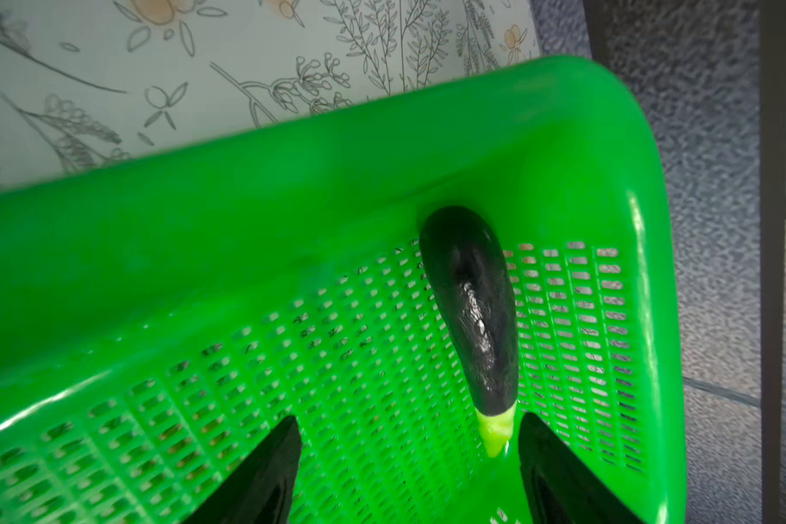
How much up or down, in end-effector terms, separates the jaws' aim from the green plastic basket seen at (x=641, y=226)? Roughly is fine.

For the arm to point straight at the green plastic basket seen at (x=641, y=226), its up/down shift in the gripper's own frame is 5 cm up.

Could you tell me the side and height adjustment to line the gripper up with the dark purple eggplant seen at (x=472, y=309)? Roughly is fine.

In the plane normal to the approach direction, the tool must move to align with the dark purple eggplant seen at (x=472, y=309) by 3 cm to the right and 1 cm up.

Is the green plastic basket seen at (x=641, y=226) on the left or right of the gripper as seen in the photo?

Relative to my fingers, the green plastic basket seen at (x=641, y=226) is on my right.

